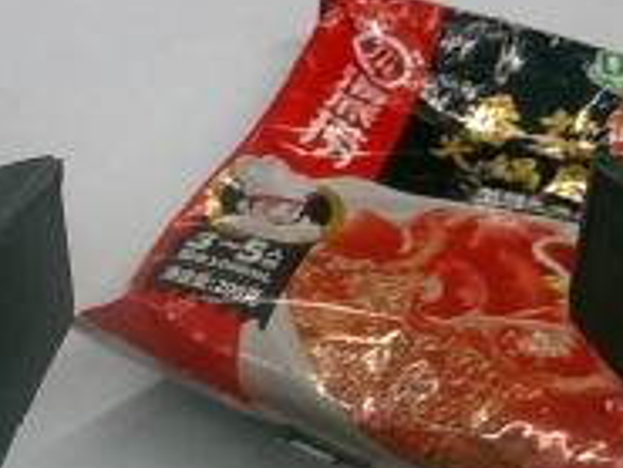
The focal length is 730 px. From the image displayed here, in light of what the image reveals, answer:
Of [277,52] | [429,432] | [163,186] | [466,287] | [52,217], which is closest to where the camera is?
[52,217]

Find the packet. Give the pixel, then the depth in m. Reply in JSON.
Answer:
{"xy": [436, 274], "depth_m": 0.187}

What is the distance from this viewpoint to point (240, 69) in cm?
29.9

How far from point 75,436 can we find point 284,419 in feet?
0.19

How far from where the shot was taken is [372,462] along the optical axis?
0.525 feet

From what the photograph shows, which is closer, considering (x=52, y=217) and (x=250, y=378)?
(x=52, y=217)

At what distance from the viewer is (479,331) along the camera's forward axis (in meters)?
0.17

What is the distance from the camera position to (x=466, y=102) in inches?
10.83

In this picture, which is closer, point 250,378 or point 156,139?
point 250,378

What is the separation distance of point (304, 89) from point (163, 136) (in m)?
0.06

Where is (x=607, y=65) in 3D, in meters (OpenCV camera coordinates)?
(0.110, -0.063, 0.276)

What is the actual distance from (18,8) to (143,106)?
9.0cm

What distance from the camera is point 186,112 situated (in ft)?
0.90

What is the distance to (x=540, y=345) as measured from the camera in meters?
0.17

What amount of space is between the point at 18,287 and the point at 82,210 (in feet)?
0.50

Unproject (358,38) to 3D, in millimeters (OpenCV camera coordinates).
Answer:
(18, -75, 280)

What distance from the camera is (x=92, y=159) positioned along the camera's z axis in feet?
0.82

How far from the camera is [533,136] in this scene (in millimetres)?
266
